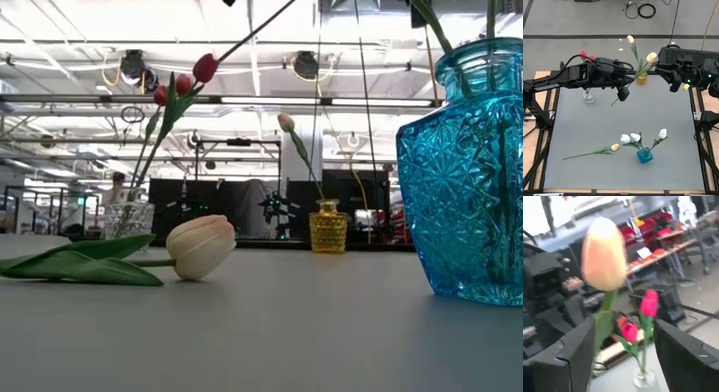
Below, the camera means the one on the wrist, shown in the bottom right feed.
### What side-to-side motion aligns the claw with the stem @ (604, 324)? Give it in cm.
1.5 left

### How far is the stem @ (604, 324) beyond where the jaws currently end, along the gripper axis? Give it in cm. Number only.
4.8

